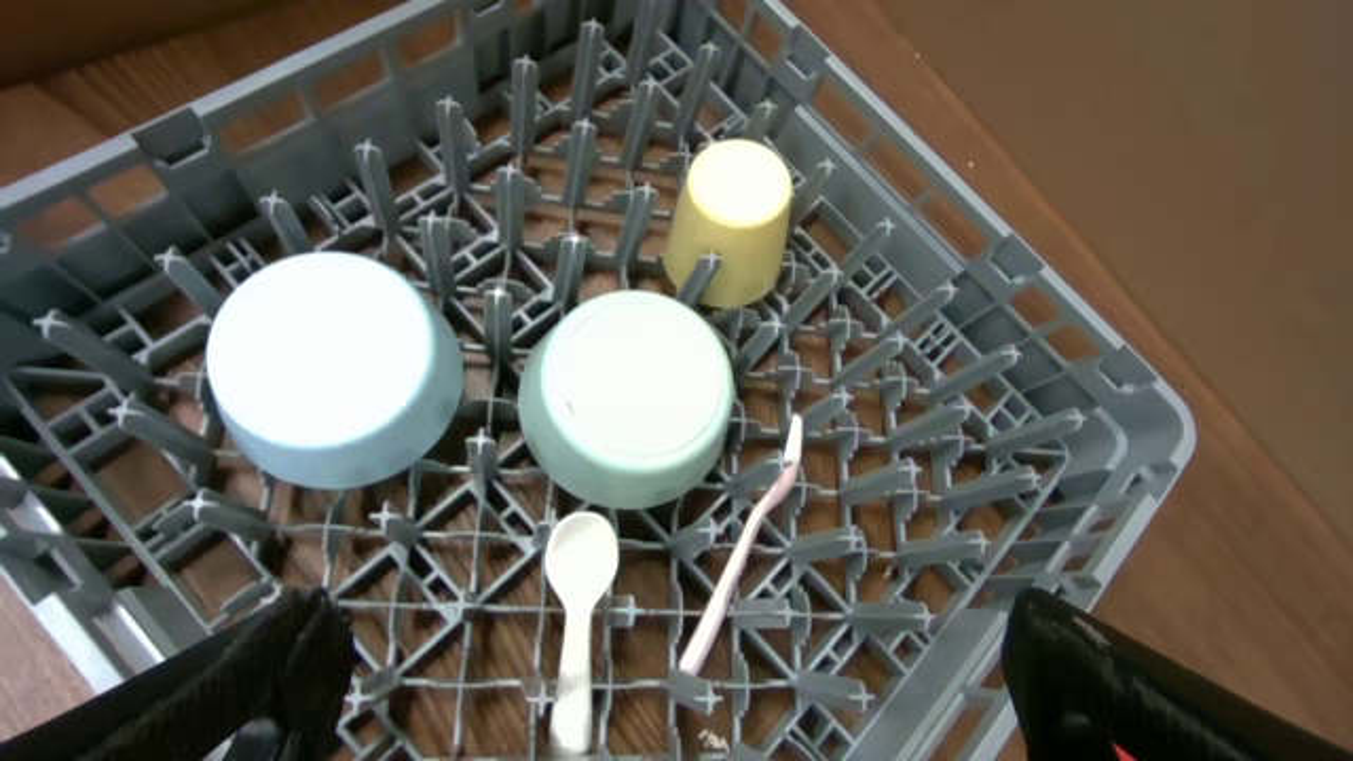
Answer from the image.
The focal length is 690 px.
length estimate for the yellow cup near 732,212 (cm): 10.3
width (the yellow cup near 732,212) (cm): 6.6
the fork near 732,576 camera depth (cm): 37.8
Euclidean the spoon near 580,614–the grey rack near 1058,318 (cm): 33.9
